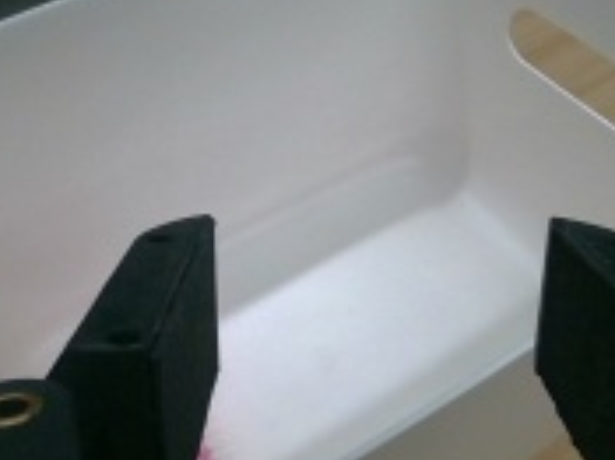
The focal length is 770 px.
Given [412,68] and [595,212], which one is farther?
[412,68]

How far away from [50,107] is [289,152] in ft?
0.39

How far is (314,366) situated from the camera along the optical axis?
32.5cm

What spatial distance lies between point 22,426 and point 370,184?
0.33 meters

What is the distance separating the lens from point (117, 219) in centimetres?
31.9

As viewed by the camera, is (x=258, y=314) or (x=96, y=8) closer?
(x=96, y=8)

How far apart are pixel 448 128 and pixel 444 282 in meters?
0.08

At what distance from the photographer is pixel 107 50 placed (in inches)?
10.63

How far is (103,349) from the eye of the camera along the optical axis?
0.07m

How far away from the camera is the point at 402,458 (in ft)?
0.55

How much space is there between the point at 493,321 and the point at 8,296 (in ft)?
0.67

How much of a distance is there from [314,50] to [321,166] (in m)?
0.07

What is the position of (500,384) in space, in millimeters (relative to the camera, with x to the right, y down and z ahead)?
(44, 35, 172)

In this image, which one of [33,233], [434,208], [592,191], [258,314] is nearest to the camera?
[33,233]

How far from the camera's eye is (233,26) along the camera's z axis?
0.30m

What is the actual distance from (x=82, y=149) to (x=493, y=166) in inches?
7.52

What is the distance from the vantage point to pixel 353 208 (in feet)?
1.24

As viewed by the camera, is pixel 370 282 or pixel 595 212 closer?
pixel 595 212

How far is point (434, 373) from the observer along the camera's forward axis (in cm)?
32.2

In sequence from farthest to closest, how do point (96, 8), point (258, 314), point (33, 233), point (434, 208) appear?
1. point (434, 208)
2. point (258, 314)
3. point (33, 233)
4. point (96, 8)

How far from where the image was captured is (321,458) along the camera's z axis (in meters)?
0.30

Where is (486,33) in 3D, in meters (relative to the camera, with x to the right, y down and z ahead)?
(0.077, -0.085, 0.330)

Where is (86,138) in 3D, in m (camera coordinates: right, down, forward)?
(-0.083, -0.034, 0.287)
